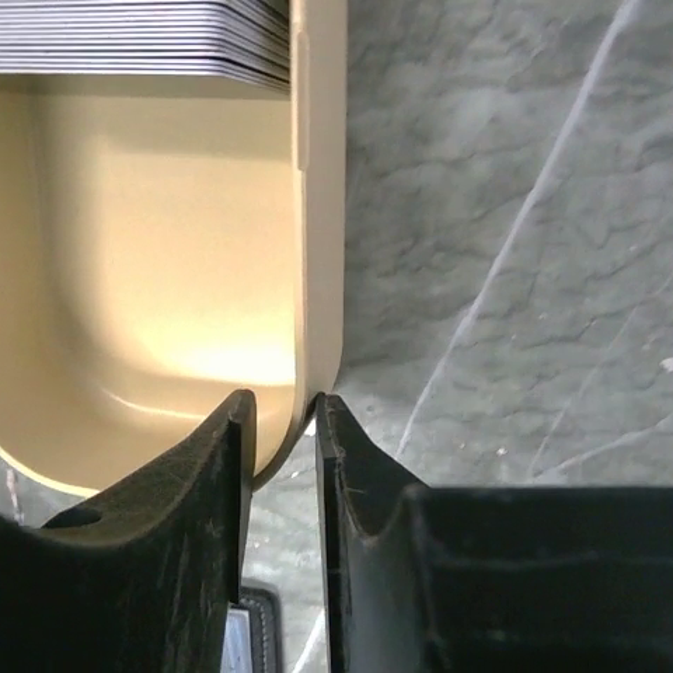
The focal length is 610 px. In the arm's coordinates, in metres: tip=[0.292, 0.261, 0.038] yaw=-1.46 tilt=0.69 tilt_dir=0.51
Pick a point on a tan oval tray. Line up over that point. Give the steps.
Tan oval tray: at (131, 196)
Spot straight below the gripper: (286, 409)
Gap right in the image ≈ -0.057 m
Gap up in the image ≈ 0.051 m
Image right, in the arm's axes = (cos(yaw), sin(yaw)) = (cos(-1.46), sin(-1.46)) = (0.111, -0.994)
Image up, in the arm's axes = (-sin(yaw), cos(yaw)) = (0.994, 0.111)
Move = gap right * image right + gap up * image up = -0.057 * (0.111, -0.994) + 0.051 * (0.994, 0.111) = (0.044, 0.062) m
New position = tip + move = (0.292, 0.261) + (0.044, 0.062) = (0.336, 0.323) m
Length of the move = sqrt(0.044^2 + 0.062^2) = 0.076 m
Lined up already (within 0.02 m)? 0.076 >= 0.02, so no
